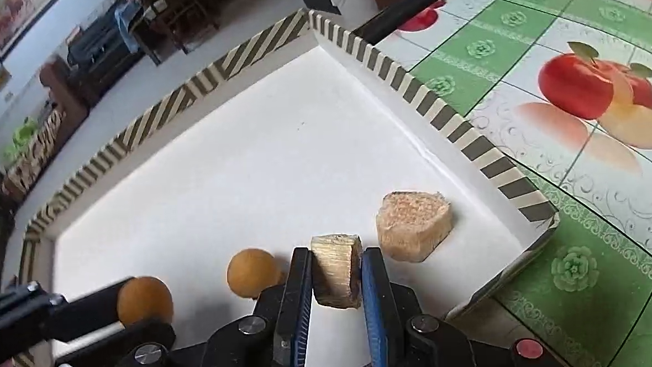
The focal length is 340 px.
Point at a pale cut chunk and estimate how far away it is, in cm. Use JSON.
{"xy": [337, 270], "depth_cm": 11.5}
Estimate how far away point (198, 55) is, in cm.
267.0
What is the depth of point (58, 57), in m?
3.348
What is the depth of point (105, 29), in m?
3.448
